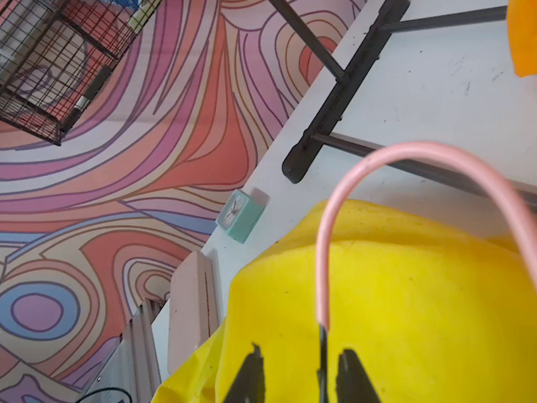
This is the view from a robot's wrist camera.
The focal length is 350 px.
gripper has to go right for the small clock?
no

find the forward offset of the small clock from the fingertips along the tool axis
The forward distance from the fingertips along the approach axis to the small clock is 0.375m.

